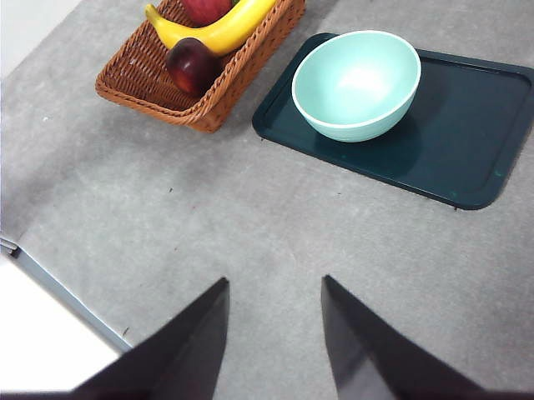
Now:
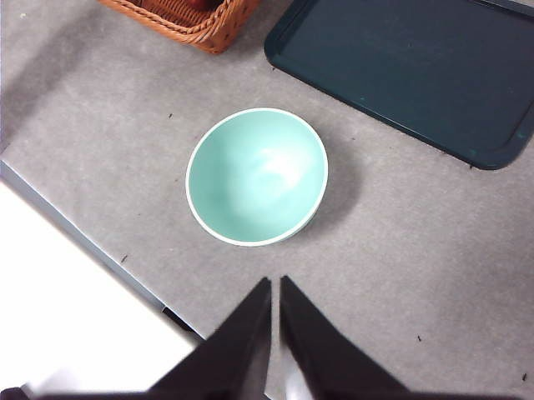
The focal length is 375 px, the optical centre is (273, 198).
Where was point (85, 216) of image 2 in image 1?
[90, 291]
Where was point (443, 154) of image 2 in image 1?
[426, 199]
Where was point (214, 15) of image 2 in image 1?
[204, 98]
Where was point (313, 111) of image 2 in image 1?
[300, 172]
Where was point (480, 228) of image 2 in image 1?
[473, 268]
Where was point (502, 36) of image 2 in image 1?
[467, 87]
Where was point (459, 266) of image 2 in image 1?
[458, 309]
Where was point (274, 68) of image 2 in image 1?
[262, 139]
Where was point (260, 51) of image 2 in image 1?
[249, 126]
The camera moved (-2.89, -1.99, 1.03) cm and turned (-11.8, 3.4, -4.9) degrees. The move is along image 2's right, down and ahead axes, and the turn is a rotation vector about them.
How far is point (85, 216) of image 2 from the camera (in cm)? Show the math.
In image 1: (90, 291)
Lens distortion: small
Corrected for the turn = (90, 291) rotated by (11.8, -3.4, 4.9) degrees = (63, 197)
Disparity in x = 63 - 85 = -22 px
Pixels from centre = 63 - 273 = -210 px
Depth = (focal length * move right - pixels from centre * move ahead) / disparity = (375 * (-2.89) - (-210) * 1.03) / (-22) = (-1083.75 - (-216.3)) / (-22) = -867.45 / (-22) = 39.4 cm
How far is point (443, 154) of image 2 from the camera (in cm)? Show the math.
In image 1: (426, 199)
Lens distortion: small
Corrected for the turn = (426, 199) rotated by (11.8, -3.4, 4.9) degrees = (406, 134)
Disparity in x = 406 - 443 = -37 px
Pixels from centre = 406 - 273 = 133 px
Depth = (focal length * move right - pixels from centre * move ahead) / disparity = (375 * (-2.89) - 133 * 1.03) / (-37) = (-1083.75 - 136.99) / (-37) = -1220.74 / (-37) = 33.0 cm
